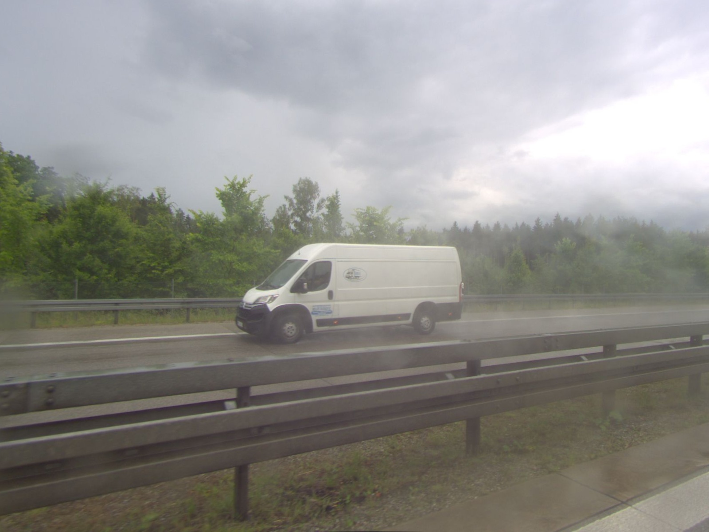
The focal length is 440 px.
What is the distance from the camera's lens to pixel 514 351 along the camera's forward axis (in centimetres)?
394

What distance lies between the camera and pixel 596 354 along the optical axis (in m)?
5.12

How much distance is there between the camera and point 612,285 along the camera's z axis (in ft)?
103

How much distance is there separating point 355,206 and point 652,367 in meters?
17.7

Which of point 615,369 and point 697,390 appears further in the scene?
point 697,390

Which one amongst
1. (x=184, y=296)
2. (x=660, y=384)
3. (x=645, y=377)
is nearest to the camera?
(x=645, y=377)

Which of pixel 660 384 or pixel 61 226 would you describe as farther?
pixel 61 226

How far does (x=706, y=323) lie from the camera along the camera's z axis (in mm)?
5680

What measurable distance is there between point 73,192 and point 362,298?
11385mm

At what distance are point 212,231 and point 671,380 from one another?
1640 centimetres

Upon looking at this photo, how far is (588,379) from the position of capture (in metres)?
4.20

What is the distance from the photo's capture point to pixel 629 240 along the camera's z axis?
3236cm

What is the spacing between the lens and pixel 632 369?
4.45 metres

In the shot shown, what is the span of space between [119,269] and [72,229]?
6.58ft

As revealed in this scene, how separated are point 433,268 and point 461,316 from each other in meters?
1.76

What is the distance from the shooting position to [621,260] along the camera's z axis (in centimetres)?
3291

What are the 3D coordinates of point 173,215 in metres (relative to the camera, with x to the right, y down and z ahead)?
(-7.34, -1.98, 18.06)

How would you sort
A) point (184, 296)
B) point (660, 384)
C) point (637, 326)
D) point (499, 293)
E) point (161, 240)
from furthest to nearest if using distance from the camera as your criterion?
1. point (161, 240)
2. point (184, 296)
3. point (499, 293)
4. point (660, 384)
5. point (637, 326)

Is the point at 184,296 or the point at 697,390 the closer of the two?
the point at 697,390

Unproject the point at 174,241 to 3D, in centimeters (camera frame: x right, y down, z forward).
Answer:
(-712, -92, 1767)

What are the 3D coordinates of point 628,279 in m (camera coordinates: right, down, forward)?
(20.80, 0.97, 32.32)

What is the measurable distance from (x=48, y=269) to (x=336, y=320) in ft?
37.3

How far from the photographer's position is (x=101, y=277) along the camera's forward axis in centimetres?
1570
